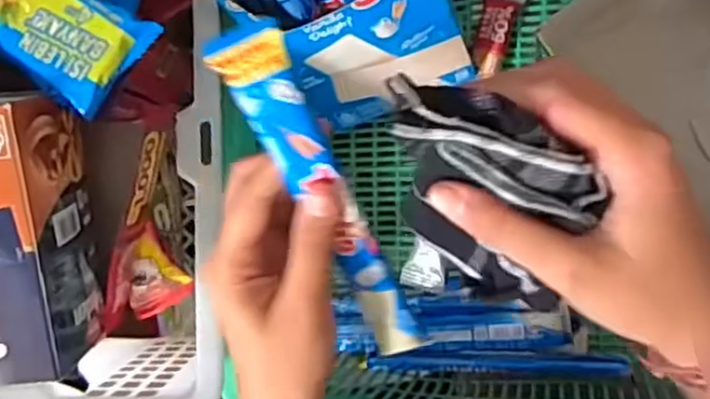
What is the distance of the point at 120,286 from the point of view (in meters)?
0.428

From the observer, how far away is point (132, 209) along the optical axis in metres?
0.407

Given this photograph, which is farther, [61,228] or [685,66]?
[685,66]

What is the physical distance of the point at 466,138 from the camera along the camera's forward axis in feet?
0.815

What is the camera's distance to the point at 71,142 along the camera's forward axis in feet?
1.214

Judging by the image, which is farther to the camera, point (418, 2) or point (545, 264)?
point (418, 2)

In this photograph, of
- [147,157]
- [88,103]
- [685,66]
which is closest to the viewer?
[88,103]

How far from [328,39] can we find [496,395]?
0.834 feet

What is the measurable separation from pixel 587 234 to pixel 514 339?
23.2cm

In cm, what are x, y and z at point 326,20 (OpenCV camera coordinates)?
(-1.6, -10.0, 40.1)

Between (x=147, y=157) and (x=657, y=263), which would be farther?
(x=147, y=157)

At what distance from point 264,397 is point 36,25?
0.647 feet

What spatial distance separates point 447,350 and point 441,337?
1.3 centimetres

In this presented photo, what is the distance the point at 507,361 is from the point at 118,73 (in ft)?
1.009

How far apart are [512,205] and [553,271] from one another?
0.030m

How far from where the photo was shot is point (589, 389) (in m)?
0.457

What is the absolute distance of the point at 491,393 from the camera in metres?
0.471

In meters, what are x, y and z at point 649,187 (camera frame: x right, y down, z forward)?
(0.105, -0.004, 0.253)

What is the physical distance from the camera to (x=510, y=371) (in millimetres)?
477

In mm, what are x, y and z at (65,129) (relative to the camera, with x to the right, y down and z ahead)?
(-147, -36, 365)

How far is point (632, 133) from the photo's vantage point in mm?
252

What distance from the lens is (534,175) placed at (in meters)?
0.254

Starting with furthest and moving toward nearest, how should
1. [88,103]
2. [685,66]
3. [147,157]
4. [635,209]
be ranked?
[685,66]
[147,157]
[88,103]
[635,209]
